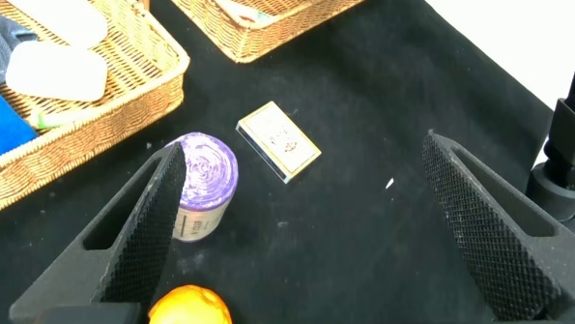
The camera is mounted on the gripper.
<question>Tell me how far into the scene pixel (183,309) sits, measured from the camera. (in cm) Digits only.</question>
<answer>22.9</answer>
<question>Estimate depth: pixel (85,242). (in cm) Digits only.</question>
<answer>7.4</answer>
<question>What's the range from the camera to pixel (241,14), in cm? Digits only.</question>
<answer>46.8</answer>
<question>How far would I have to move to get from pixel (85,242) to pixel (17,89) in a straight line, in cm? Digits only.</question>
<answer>31.9</answer>
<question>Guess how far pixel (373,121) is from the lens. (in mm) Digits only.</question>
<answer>489</answer>
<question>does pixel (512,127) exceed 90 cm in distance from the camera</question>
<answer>Nope.</answer>
